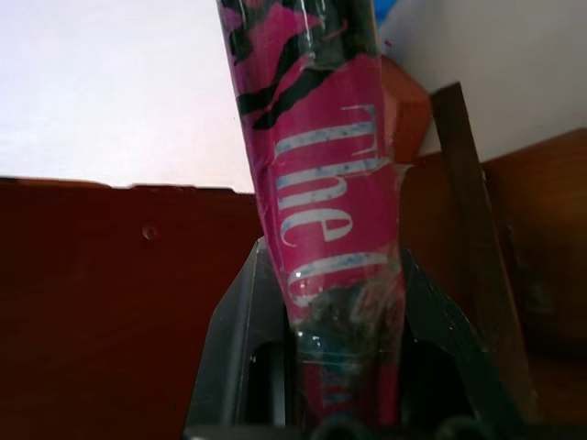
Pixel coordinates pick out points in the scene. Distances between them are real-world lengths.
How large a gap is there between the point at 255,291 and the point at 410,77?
1.292ft

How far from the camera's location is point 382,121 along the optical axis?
0.06 meters

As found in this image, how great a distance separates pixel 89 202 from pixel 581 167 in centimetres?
30.4

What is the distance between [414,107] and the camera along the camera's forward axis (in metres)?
0.38

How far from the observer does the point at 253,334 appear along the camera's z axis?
6.2 cm

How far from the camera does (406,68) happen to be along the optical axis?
41.0cm

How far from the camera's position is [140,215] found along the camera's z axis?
177 millimetres

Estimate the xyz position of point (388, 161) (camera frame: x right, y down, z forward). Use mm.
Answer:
(16, -10, 61)

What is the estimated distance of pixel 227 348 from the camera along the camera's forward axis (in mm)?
60

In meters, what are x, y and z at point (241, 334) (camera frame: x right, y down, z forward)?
(-0.009, 0.019, 0.062)

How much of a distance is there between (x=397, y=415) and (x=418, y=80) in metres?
0.40

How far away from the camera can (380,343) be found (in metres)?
0.06

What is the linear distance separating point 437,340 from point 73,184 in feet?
0.51

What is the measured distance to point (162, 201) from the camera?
0.19m

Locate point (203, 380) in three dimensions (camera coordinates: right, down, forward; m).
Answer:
(-0.014, 0.026, 0.057)

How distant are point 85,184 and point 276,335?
13.8 cm

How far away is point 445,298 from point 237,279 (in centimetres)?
4.1

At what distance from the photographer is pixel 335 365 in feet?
0.20
